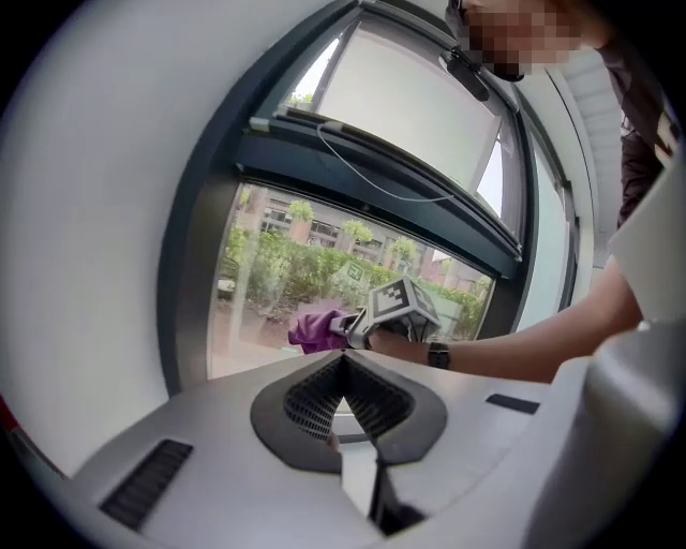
Point to the cloth, then give the depth in cm. -> 314,328, 31.6 centimetres
So is point 418,324 further from the camera than 8.5 centimetres, would you say? Answer yes or no. -> yes
